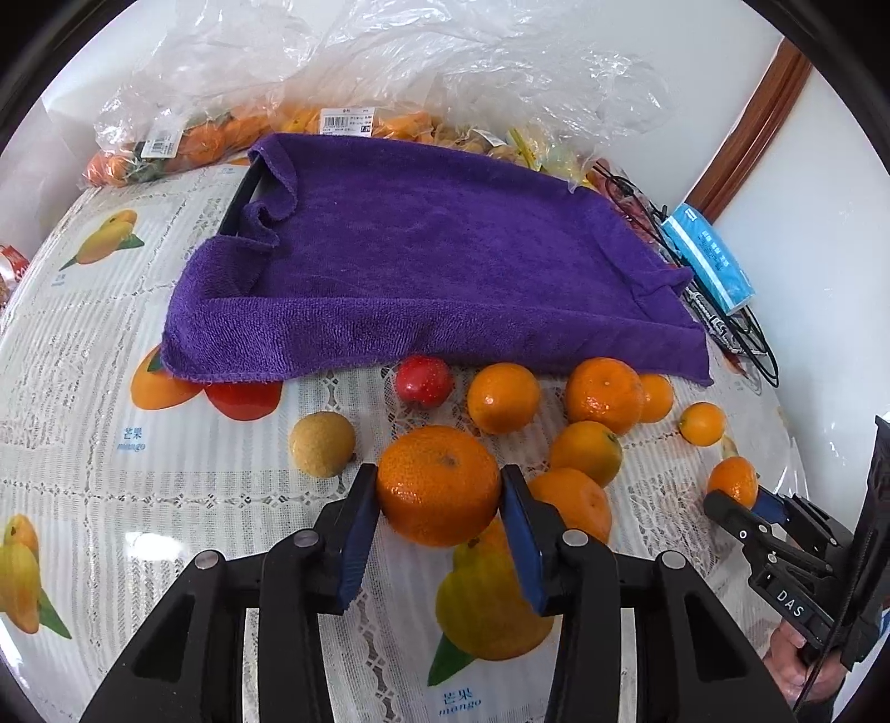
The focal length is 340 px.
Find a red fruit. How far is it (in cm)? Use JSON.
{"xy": [424, 382], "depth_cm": 13.9}
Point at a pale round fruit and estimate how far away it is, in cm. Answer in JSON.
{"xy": [322, 437], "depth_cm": 11.7}
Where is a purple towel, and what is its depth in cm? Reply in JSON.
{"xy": [375, 252], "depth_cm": 19.4}
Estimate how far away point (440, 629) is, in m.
0.10
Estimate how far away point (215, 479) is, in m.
0.11
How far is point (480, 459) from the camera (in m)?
0.10
